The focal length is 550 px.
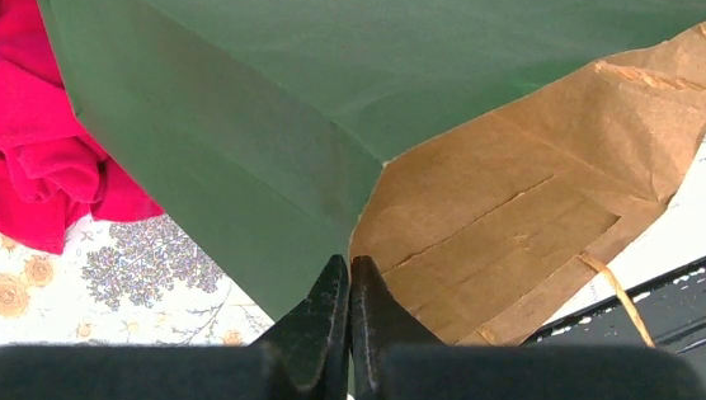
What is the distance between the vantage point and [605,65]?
167 mm

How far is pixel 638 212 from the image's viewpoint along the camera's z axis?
0.259 metres

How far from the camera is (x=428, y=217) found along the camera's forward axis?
23.1 cm

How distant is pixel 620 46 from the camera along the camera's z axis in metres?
0.173

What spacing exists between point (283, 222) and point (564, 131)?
14.6 centimetres

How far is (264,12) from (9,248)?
17.52 inches

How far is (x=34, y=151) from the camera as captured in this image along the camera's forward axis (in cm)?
38.2

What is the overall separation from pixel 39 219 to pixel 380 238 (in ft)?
1.178

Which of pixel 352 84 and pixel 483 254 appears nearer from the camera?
pixel 352 84

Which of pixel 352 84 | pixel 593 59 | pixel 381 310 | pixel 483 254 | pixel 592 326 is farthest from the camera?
pixel 592 326

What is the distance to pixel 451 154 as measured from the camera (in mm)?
244

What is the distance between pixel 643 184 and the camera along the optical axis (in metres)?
0.252

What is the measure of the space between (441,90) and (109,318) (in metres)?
0.455

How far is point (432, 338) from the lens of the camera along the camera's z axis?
8.7 centimetres

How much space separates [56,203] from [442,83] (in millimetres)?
411

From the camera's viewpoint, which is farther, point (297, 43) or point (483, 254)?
point (483, 254)

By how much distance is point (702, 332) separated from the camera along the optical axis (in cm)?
44.9

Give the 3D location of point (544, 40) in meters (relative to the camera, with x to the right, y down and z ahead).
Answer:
(0.060, -0.051, 0.170)

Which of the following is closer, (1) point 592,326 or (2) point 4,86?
(2) point 4,86

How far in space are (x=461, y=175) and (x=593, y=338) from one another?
11.63 inches

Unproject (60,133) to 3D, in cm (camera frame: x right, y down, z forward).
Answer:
(-20.0, -4.5, 37.5)

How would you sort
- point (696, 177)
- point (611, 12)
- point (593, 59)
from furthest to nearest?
1. point (696, 177)
2. point (611, 12)
3. point (593, 59)

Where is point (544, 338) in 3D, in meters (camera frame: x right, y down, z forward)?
(0.164, 0.118, 0.464)
